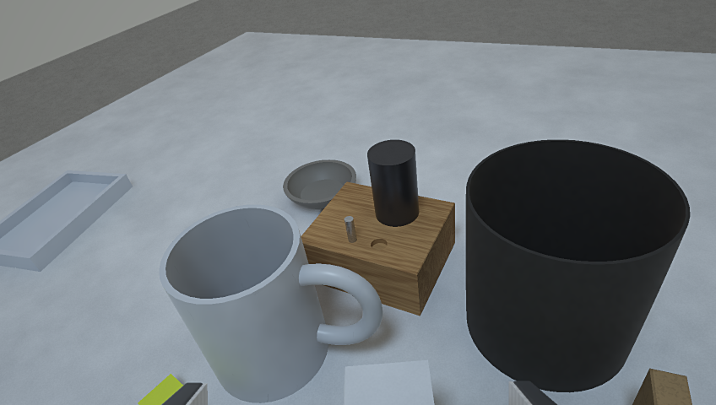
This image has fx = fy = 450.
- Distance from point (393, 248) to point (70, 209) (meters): 0.312
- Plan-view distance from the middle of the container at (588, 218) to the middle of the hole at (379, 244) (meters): 0.096
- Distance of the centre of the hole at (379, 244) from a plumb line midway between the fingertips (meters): 0.128
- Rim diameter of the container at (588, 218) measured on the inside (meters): 0.086
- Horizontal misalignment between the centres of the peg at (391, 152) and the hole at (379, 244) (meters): 0.031
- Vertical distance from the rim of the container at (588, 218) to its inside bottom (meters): 0.088
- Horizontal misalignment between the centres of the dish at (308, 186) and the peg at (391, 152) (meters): 0.099
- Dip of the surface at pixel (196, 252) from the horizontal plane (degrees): 90
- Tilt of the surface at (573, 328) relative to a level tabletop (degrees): 89
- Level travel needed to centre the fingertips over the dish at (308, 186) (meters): 0.238
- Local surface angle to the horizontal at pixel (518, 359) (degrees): 88
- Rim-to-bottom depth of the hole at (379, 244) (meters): 0.004
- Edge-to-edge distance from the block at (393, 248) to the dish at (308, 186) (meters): 0.015
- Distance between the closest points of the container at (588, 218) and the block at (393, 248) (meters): 0.022
